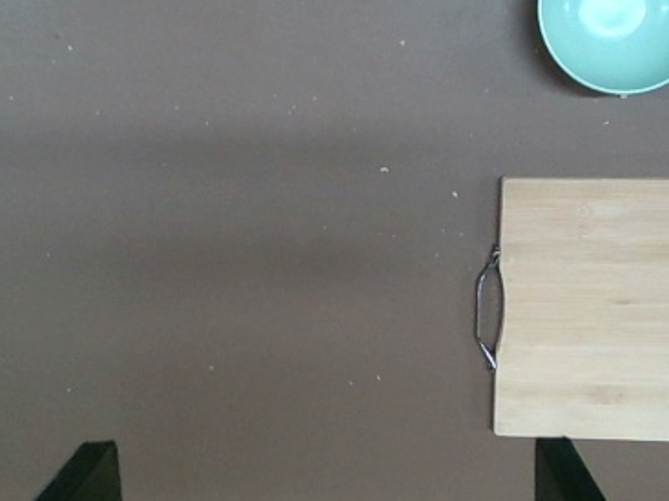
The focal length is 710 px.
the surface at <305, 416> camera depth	68 centimetres
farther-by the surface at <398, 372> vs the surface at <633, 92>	14 centimetres
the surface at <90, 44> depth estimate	61 centimetres
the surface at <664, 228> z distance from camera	57 centimetres
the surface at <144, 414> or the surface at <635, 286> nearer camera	the surface at <635, 286>
